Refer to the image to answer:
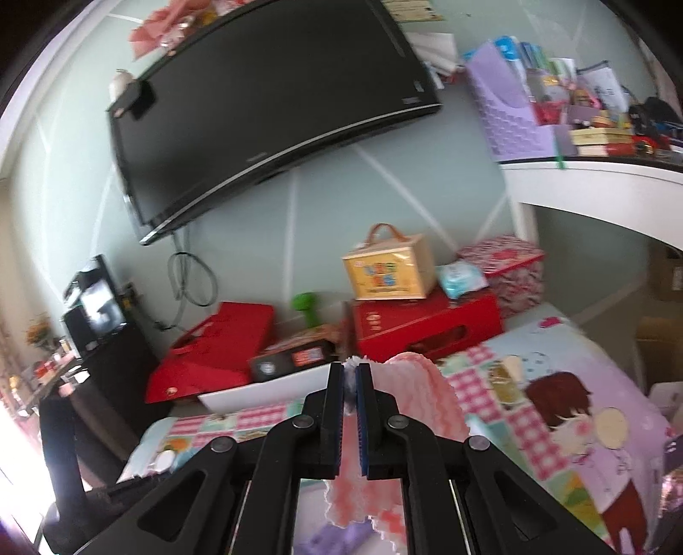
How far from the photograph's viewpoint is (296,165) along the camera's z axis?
1.887 feet

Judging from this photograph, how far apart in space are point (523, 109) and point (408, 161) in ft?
1.202

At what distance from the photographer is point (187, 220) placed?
1.992 ft

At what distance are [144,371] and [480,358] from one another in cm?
105.0

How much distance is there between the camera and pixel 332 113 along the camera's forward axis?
48.1cm

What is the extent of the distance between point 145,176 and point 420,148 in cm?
80.8

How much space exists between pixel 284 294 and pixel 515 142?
0.808 m

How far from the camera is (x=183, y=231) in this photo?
2.413 feet

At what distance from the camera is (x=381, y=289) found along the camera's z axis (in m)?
0.668

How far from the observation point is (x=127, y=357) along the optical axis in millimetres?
683

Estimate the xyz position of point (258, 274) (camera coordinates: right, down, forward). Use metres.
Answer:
(-0.276, -0.085, 0.796)

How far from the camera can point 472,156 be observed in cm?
63.1

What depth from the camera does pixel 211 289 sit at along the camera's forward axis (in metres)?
0.817

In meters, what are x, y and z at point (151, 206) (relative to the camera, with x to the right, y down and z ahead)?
(-0.563, -0.272, 0.567)

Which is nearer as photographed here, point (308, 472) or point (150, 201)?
point (308, 472)

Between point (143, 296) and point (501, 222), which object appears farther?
point (143, 296)

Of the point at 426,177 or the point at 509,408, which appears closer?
the point at 509,408
